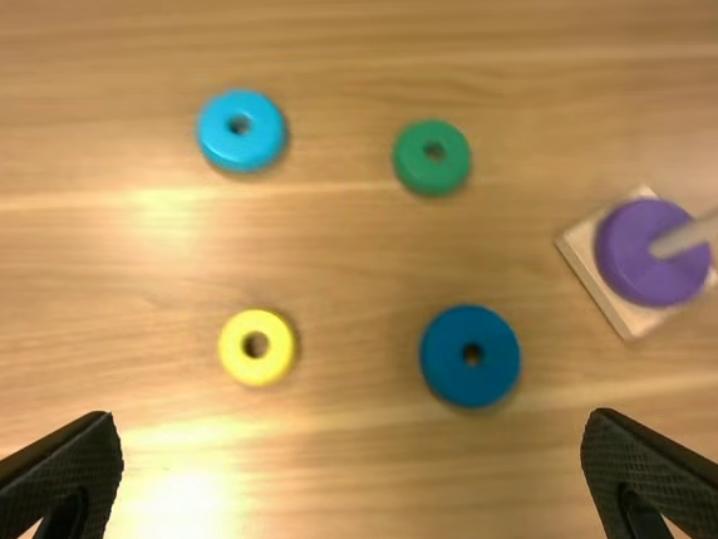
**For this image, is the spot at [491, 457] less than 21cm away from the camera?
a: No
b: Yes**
a

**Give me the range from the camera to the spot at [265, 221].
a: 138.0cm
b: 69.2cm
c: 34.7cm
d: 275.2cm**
c

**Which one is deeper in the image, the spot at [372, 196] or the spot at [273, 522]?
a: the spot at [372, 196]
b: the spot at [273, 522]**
a

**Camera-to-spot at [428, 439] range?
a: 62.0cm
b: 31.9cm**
b

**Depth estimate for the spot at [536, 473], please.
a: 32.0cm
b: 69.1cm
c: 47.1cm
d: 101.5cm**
a

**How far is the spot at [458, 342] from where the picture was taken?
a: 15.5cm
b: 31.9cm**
b

